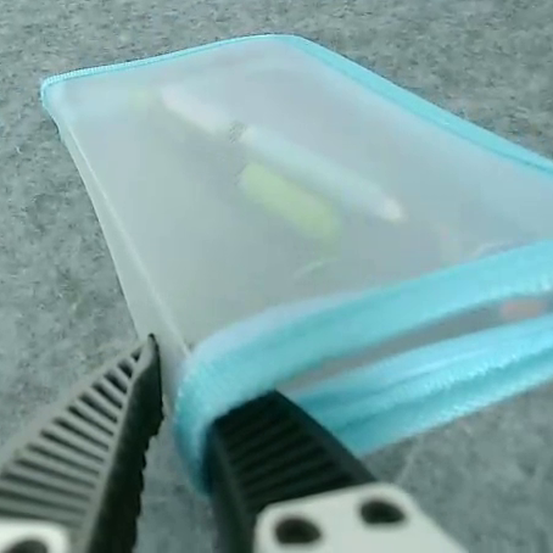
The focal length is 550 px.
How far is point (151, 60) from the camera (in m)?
0.275
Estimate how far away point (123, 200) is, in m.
0.217
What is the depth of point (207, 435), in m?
0.100
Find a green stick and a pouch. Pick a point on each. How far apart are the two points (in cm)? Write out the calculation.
Green stick: pixel (289, 204), depth ≈ 20.5 cm
Pouch: pixel (202, 212), depth ≈ 20.4 cm
Difference across the image ≈ 3.2 cm
Depth difference = 20.5 - 20.4 = 0.1 cm
Straight-line distance = √(difference across the image² + depth difference²) = √(3.2² + 0.1²) = 3.2 cm
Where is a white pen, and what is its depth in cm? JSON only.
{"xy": [292, 162], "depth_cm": 22.6}
